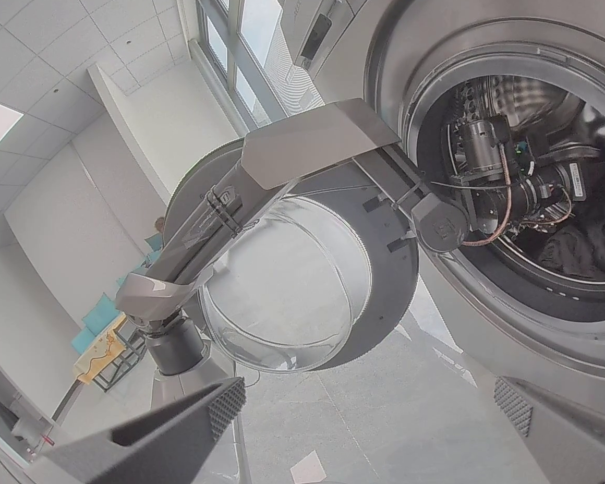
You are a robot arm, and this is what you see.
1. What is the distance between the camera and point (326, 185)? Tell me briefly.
Point (326, 185) sits 0.388 meters from the camera.
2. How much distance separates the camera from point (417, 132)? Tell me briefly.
In this image, the depth of point (417, 132) is roughly 0.270 meters.
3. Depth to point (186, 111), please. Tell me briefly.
In this image, the depth of point (186, 111) is roughly 3.520 meters.
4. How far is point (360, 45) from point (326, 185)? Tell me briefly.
Taking depth into account, point (360, 45) and point (326, 185) are 0.192 meters apart.
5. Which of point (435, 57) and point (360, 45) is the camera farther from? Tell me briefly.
Between point (435, 57) and point (360, 45), the more distant from the lens is point (360, 45).
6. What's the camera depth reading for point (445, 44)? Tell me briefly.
The z-distance from the camera to point (445, 44) is 0.169 meters.
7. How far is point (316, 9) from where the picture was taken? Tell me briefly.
From where the picture was taken, point (316, 9) is about 0.264 meters away.
